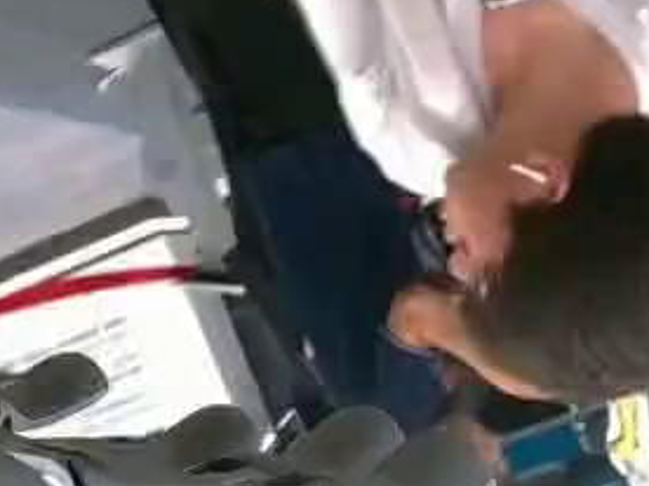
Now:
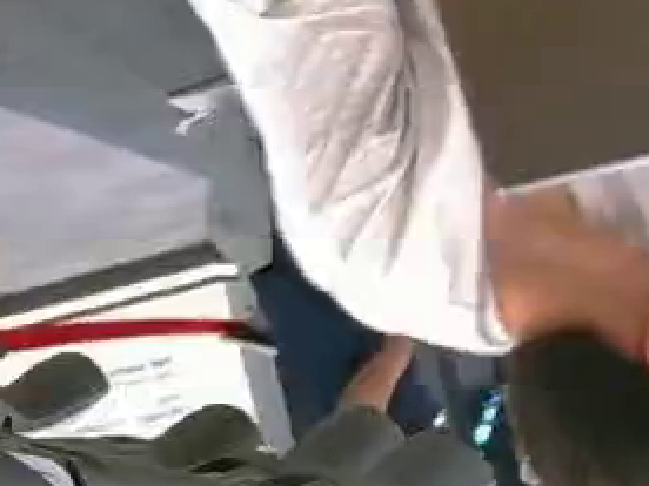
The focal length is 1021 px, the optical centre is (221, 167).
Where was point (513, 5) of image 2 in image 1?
out of view
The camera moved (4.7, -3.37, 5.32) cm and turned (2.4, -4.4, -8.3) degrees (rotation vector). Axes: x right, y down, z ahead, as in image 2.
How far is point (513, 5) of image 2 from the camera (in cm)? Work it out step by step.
Match in image 1: out of view, so can't triangulate
Estimated depth ≈ 31.7 cm
